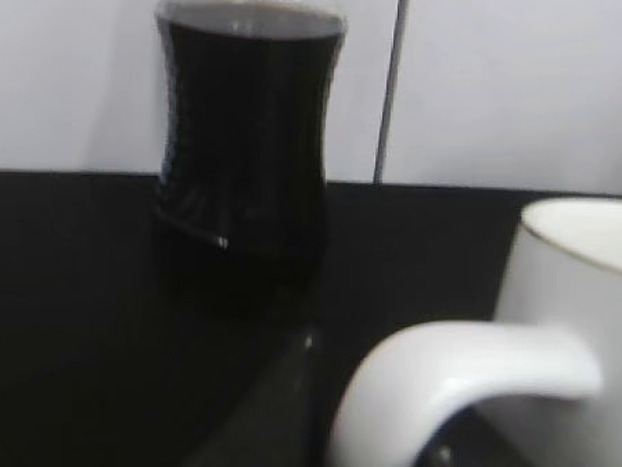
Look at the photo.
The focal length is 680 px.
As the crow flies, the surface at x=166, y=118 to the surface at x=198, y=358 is 14.3 cm.
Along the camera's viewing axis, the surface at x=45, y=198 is 27.3 cm out.
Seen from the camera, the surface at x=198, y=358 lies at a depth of 19.9 cm.
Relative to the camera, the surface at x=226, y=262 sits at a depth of 22.0 cm.
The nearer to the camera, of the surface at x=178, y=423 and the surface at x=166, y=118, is the surface at x=178, y=423.
